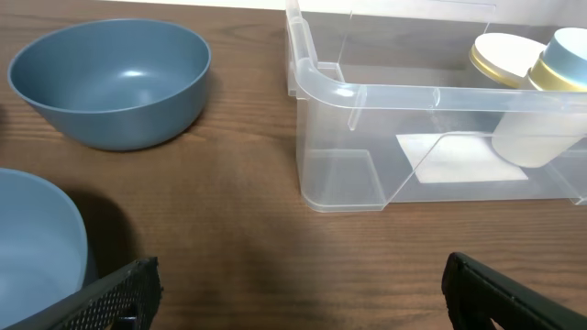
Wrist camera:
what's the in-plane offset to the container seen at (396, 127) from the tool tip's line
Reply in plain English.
Needs 6.2 centimetres to the right and 1.3 centimetres up to point at the container seen at (396, 127).

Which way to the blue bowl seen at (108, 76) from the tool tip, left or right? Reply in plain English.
The answer is left.

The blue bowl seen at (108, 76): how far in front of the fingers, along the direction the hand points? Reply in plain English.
28.1 centimetres.

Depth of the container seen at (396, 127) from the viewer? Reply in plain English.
I'd estimate 18.0 centimetres.

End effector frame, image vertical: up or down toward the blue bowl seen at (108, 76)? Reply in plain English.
Up, in the image.

